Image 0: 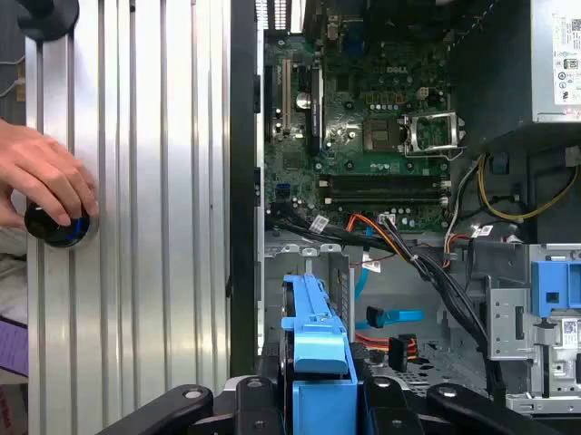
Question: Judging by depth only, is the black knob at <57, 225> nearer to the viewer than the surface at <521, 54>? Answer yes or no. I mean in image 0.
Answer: No

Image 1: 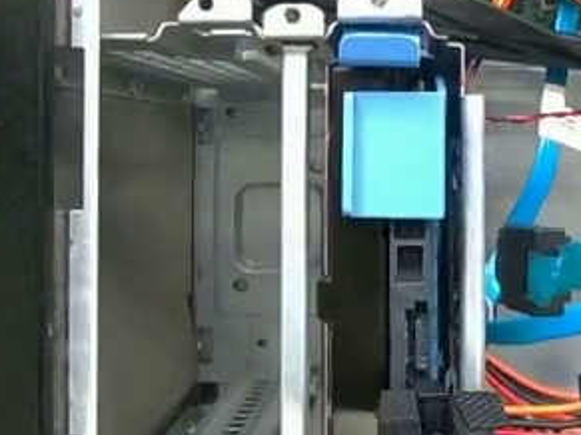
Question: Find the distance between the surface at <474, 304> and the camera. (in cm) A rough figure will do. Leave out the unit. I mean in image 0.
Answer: 45

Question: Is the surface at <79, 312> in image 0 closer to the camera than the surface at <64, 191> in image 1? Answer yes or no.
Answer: No

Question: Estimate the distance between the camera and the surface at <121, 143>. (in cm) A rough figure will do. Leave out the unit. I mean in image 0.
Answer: 46

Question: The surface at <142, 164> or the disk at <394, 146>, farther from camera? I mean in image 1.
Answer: surface at <142, 164>

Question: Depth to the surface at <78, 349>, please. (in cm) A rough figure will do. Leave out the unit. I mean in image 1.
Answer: 17

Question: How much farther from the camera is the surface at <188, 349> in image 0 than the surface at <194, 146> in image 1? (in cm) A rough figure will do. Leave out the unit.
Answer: 13

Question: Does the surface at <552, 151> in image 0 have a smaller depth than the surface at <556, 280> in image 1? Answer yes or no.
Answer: No

